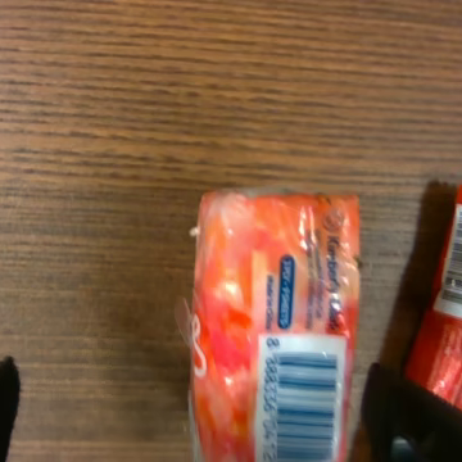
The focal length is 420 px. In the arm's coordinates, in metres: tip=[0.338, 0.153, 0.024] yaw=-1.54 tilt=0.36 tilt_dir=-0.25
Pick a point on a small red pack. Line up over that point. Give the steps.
Small red pack: pixel (456, 365)
Going straight down, the gripper lands at: (190, 382)
Error right in the picture ≈ 0.082 m
Error up in the picture ≈ -0.007 m, ignoring height (the point only appears above the landing spot because of the viewpoint)
Picture right, in the arm's axes = (cos(yaw), sin(yaw)) = (cos(-1.54), sin(-1.54)) = (0.031, -1.000)
Picture up, in the arm's axes = (-sin(yaw), cos(yaw)) = (1.000, 0.031)
Move = error right * picture right + error up * picture up = 0.082 * (0.031, -1.000) + (-0.007) * (1.000, 0.031) = (-0.004, -0.082) m
New position = tip + move = (0.338, 0.153) + (-0.004, -0.082) = (0.334, 0.071) m
Length of the move = sqrt((-0.004)^2 + (-0.082)^2) = 0.082 m
Lined up to begin with (within 0.02 m)? 0.082 >= 0.02, so no
